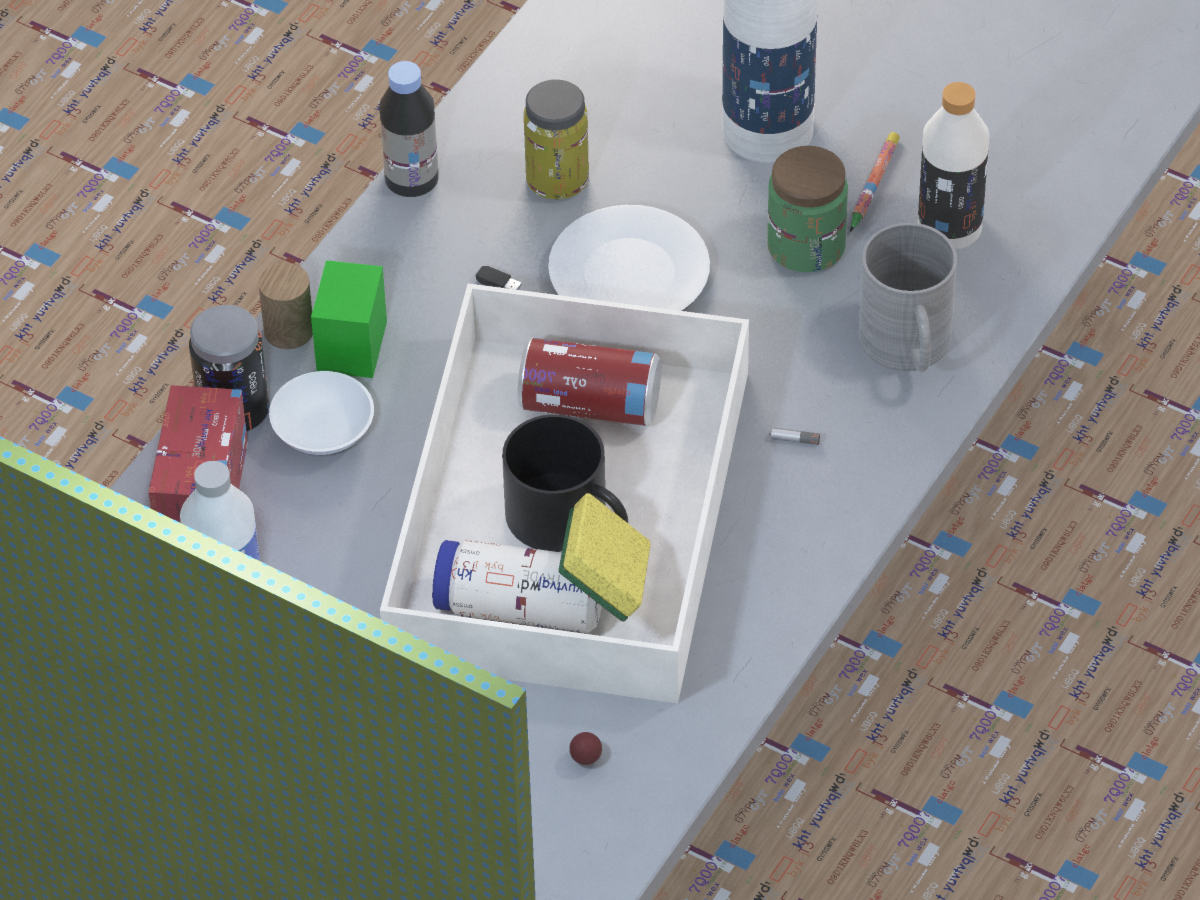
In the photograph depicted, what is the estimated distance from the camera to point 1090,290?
5.13 meters

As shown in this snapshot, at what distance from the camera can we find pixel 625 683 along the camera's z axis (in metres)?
3.84

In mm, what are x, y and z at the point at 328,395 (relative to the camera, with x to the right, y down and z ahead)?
(-248, -50, 4062)

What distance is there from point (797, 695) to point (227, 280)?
88.1cm

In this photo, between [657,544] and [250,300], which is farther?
[250,300]

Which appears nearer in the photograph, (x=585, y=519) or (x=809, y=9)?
(x=585, y=519)

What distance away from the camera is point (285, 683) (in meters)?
3.38

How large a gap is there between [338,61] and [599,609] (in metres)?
1.64

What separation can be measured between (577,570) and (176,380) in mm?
1358

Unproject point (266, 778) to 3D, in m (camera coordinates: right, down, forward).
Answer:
(-0.263, 0.259, 3.509)

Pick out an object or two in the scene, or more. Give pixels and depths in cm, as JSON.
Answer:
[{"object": "jar", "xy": [510, 586], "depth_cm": 385.5}, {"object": "sponge", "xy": [605, 557], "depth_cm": 382.4}]

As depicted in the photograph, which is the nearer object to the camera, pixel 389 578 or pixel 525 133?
pixel 389 578

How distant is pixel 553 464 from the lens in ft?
13.11

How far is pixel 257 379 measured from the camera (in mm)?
4004

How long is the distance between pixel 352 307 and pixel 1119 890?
1.11m

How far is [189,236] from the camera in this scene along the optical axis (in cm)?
520.2

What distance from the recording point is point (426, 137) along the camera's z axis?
4177mm

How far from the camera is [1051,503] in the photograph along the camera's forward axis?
4930 millimetres
